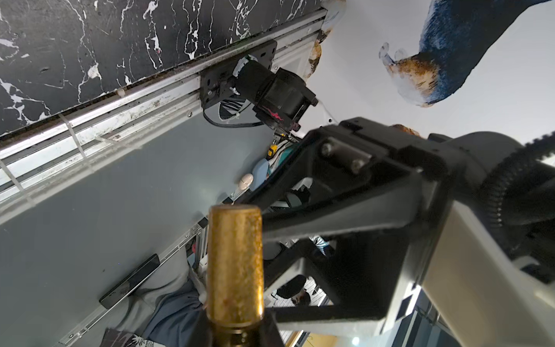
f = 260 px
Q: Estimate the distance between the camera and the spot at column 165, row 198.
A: 0.521 metres, roughly.
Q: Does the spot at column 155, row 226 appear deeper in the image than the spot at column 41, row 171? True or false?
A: True
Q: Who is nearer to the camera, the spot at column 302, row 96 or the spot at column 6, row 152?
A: That's the spot at column 6, row 152.
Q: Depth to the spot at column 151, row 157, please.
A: Roughly 0.413 metres from the viewpoint.
